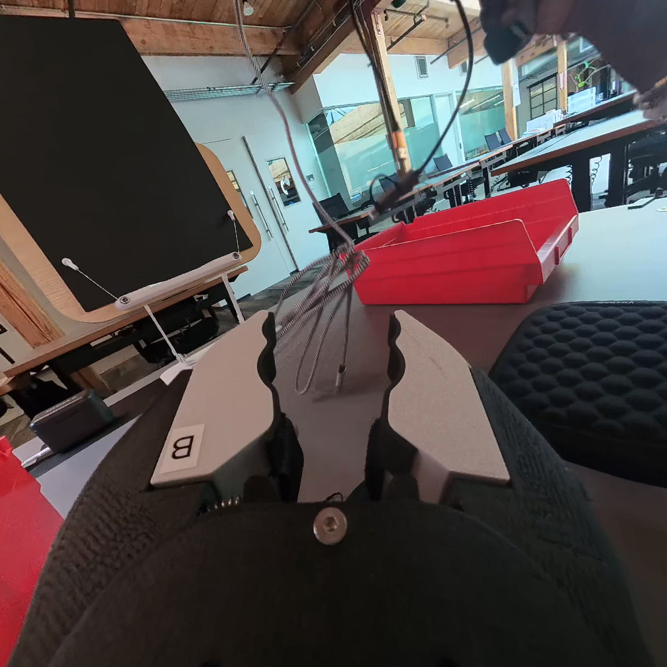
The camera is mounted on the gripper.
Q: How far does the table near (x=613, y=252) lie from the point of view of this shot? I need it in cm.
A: 37.1 centimeters
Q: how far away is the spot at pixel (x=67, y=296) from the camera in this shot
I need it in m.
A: 0.402 meters
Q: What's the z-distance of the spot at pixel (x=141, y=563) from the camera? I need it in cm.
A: 4.5 centimeters
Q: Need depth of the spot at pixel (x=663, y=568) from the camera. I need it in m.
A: 0.116 meters
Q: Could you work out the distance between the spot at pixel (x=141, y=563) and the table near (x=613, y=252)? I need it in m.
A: 0.538 meters
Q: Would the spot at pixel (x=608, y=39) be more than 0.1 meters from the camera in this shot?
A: Yes
